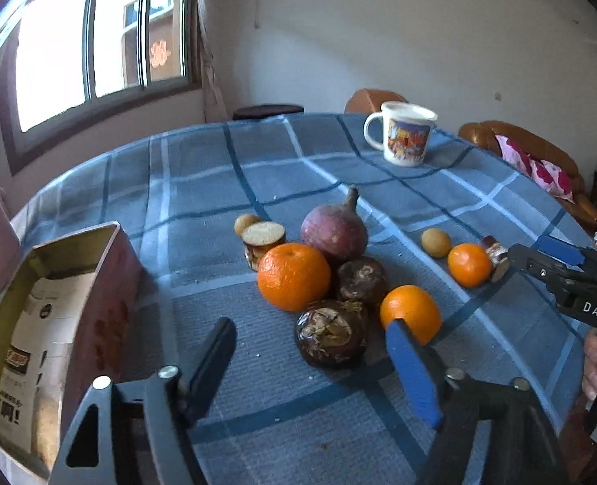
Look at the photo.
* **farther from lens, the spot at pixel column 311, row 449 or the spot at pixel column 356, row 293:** spot at pixel column 356, row 293
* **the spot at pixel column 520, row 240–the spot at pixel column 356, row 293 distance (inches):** 10.3
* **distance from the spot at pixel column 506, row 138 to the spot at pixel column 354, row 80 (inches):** 62.0
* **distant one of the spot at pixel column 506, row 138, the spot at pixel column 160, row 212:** spot at pixel column 506, row 138
